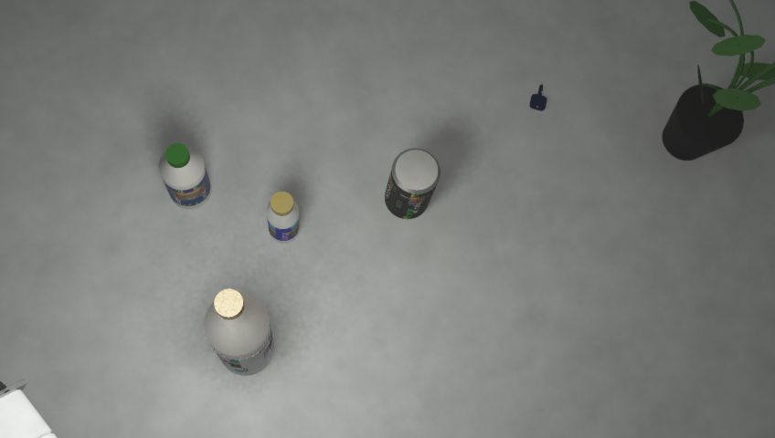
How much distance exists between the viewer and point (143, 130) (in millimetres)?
1280

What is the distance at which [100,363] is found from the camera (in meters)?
1.174

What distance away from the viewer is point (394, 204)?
48.63 inches

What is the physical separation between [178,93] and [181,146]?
0.203 meters

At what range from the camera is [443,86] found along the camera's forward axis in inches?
53.02

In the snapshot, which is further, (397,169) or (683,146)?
(683,146)

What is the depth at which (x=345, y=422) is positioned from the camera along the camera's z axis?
1.181m

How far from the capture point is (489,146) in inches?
52.09

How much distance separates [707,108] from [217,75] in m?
0.729

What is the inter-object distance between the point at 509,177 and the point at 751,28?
0.499m

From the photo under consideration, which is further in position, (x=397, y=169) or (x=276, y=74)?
(x=276, y=74)

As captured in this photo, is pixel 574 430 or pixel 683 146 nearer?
pixel 574 430

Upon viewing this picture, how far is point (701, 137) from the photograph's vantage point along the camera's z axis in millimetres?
1258

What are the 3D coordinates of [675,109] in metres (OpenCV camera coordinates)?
(0.422, -0.160, 1.272)

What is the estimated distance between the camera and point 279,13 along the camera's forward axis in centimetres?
135.8

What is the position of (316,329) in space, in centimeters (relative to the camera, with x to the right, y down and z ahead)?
(-9.9, 15.5, 121.5)

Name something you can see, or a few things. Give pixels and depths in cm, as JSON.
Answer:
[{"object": "can", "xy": [411, 182], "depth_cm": 116.3}]

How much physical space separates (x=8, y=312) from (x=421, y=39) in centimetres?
72.5
